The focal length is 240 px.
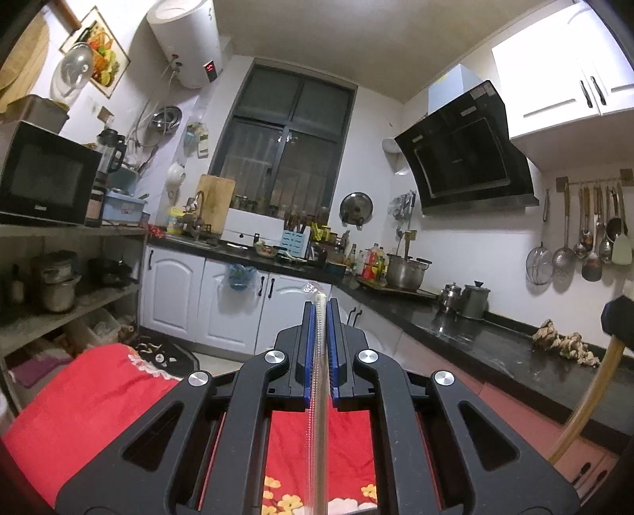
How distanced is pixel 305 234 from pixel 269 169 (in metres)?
0.70

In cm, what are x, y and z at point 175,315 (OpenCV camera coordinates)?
(-92.0, 41.5, 136.3)

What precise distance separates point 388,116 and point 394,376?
2.67 meters

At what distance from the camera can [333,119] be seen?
2185 millimetres

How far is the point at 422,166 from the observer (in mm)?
1398

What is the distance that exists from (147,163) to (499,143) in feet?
7.20

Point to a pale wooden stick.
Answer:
(587,400)

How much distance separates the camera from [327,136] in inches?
85.75

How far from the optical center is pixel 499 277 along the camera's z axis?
3.034ft

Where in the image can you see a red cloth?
(91, 392)

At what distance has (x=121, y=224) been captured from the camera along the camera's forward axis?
1.01 metres

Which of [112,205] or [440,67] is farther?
[440,67]

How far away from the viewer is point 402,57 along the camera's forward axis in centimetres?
152.4

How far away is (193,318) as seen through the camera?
1.40m

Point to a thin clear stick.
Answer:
[318, 416]

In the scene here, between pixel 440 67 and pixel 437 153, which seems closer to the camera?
pixel 437 153

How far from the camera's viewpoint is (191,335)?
1404 millimetres

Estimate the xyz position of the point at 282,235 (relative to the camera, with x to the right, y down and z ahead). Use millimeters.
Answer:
(-285, -139, 2019)

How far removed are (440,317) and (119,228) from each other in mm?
1525

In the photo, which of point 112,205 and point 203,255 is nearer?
point 112,205
